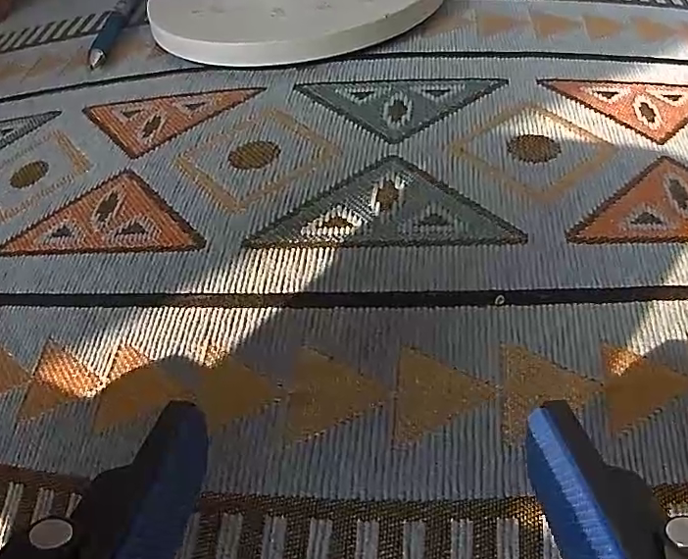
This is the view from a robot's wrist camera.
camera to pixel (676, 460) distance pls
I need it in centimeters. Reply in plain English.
From the lens, pixel (676, 460) is about 13 cm away.
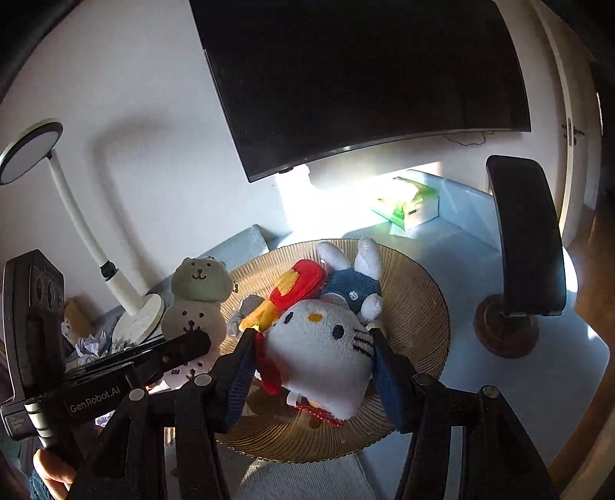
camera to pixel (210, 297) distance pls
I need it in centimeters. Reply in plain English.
From the lens, pixel (210, 297) is about 17 cm away.
